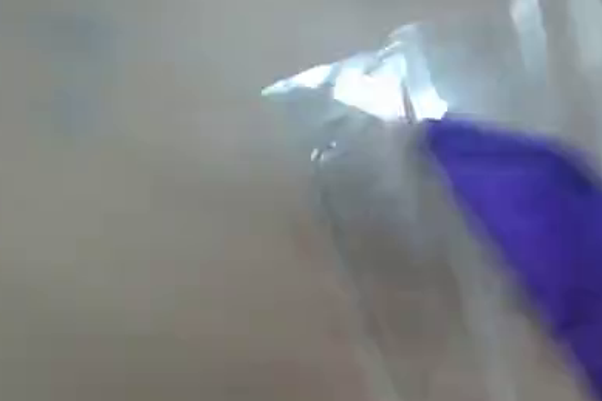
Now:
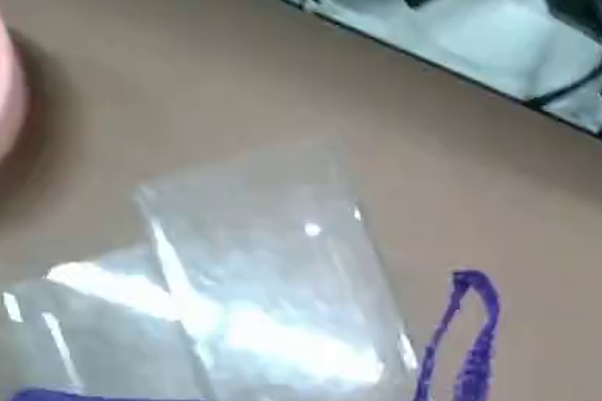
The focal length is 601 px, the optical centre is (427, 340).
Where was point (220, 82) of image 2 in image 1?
out of view
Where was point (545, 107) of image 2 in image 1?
out of view
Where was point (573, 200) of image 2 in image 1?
out of view
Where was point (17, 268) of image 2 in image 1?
[331, 7]
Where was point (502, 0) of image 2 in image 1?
out of view
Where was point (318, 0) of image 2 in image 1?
out of view
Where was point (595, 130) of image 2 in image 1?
out of view
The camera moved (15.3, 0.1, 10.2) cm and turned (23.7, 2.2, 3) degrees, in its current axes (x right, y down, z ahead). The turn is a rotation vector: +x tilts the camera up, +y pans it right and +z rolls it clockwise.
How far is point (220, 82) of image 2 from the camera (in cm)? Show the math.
In image 1: out of view, so can't triangulate
Depth ≈ 37.5 cm
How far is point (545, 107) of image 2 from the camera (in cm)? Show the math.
In image 1: out of view, so can't triangulate
Depth ≈ 40.7 cm
